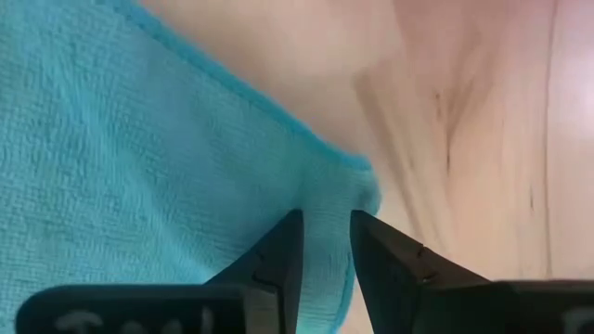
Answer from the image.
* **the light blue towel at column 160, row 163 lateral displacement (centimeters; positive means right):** -5.2
